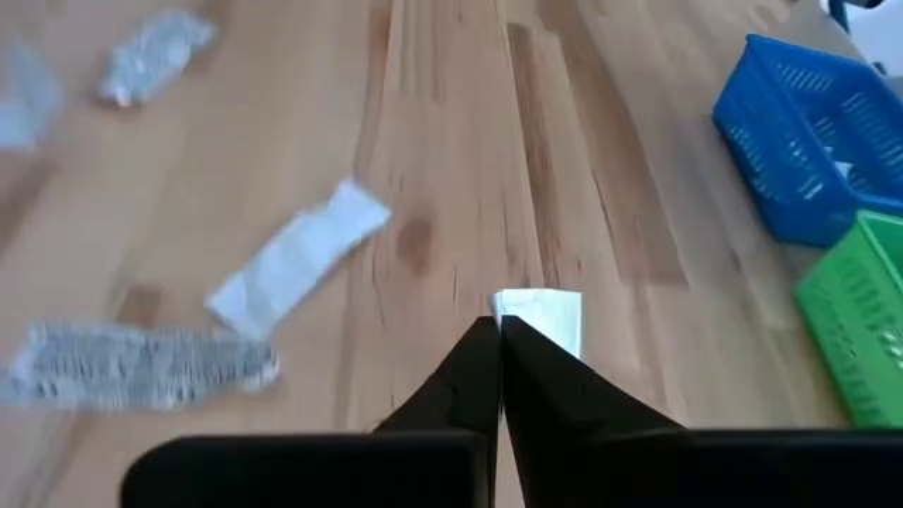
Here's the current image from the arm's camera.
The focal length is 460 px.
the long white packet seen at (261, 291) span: 0.089 m
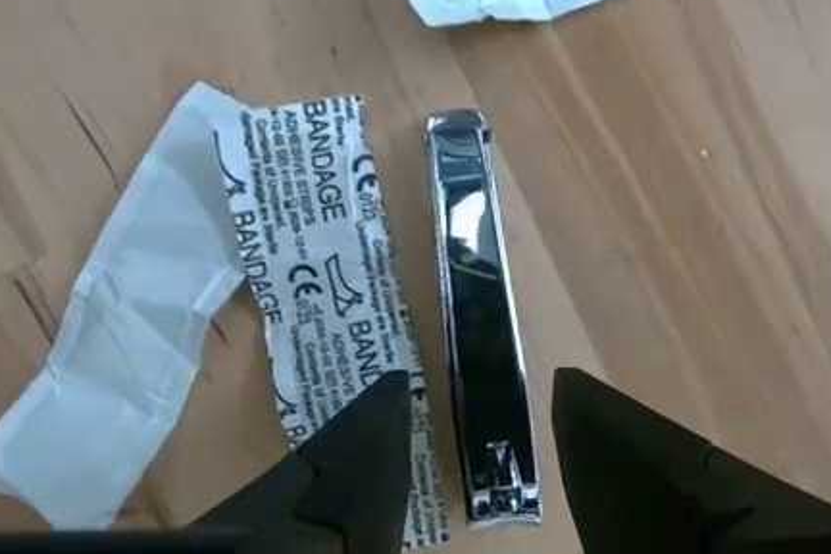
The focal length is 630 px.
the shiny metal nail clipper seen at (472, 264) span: 0.079 m
